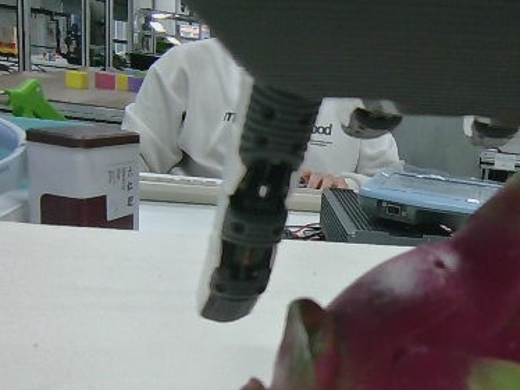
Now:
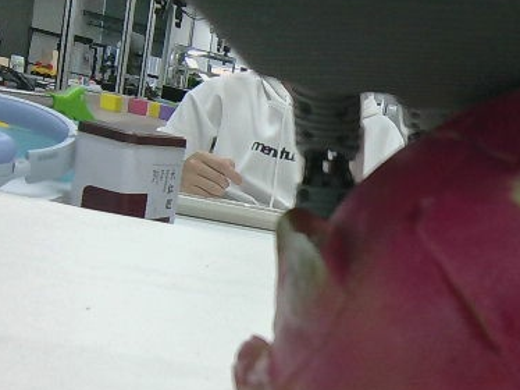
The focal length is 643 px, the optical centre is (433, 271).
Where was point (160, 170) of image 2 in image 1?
[116, 169]
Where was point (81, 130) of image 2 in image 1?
[29, 139]
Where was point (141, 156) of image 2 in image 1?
[94, 159]
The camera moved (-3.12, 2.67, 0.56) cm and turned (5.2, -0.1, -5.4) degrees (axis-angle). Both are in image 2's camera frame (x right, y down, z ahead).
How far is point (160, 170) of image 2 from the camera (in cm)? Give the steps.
Match in image 1: (116, 169)
Lens distortion: small
Without the rotation = (116, 169) rotated by (-5.2, 0.1, 5.4) degrees = (129, 199)
Parallax in x = 129 − 160 = -31 px
Pixels from centre = 129 − 433 = -304 px
Depth = (focal length × move right − pixels from centre × move ahead) / parallax = (643 × (-3.12) − (-304) × 0.56) / (-31) = (-2006.16 − (-170.24)) / (-31) = -1835.92 / (-31) = 59.2 cm
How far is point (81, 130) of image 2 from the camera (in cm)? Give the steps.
Match in image 1: (29, 139)
Lens distortion: small
Without the rotation = (29, 139) rotated by (-5.2, 0.1, 5.4) degrees = (49, 162)
Parallax in x = 49 − 81 = -32 px
Pixels from centre = 49 − 433 = -384 px
Depth = (focal length × move right − pixels from centre × move ahead) / parallax = (643 × (-3.12) − (-384) × 0.56) / (-32) = (-2006.16 − (-215.04)) / (-32) = -1791.12 / (-32) = 56.0 cm
